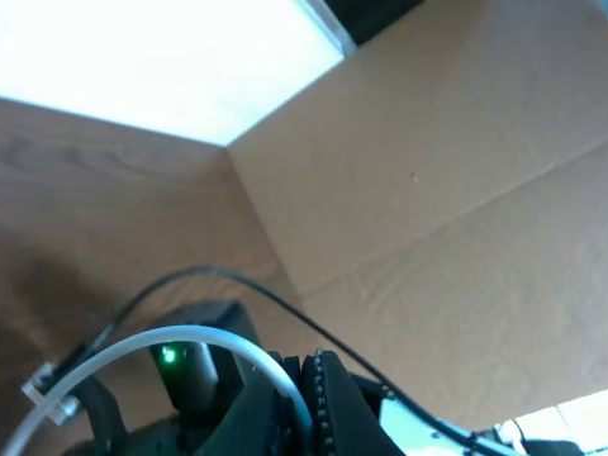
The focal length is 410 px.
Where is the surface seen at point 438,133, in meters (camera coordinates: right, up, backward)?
(0.269, 0.188, -0.821)

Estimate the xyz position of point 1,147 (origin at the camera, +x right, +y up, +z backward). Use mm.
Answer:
(-362, 96, -486)

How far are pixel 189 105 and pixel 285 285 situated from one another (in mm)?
436

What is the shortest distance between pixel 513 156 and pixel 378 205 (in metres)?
0.275

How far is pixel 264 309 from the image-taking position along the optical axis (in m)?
0.817

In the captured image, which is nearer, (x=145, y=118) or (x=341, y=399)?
(x=341, y=399)

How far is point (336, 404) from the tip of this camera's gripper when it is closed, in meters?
0.029

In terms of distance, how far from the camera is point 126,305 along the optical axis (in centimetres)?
53.4

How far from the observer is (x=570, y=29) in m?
0.722

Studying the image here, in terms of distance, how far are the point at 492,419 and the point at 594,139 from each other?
567 millimetres

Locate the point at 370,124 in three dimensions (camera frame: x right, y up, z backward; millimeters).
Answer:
(141, 218, -873)

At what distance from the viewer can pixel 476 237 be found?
2.675 feet

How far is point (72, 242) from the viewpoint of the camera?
20.02 inches

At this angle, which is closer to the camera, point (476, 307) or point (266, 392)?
point (266, 392)

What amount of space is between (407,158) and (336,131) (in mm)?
167

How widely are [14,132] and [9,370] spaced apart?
0.983 feet

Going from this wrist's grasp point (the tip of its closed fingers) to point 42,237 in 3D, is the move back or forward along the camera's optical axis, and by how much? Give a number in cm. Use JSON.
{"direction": "forward", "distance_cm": 38.1}

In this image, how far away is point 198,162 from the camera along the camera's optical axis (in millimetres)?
869

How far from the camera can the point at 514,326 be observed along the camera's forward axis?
801 mm

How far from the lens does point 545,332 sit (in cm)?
78.2

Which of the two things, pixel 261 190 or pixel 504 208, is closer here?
pixel 504 208

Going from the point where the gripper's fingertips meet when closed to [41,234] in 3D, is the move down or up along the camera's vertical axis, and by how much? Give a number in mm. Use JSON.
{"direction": "up", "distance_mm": 26}

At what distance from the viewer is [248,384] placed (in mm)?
75

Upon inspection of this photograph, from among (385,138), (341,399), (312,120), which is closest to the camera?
(341,399)

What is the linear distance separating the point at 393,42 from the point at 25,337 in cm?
79.9

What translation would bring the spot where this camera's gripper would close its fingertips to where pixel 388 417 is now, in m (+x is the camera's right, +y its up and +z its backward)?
(0.058, -0.092, -0.177)

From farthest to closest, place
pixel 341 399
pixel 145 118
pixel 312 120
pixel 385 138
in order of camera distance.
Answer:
1. pixel 312 120
2. pixel 385 138
3. pixel 145 118
4. pixel 341 399
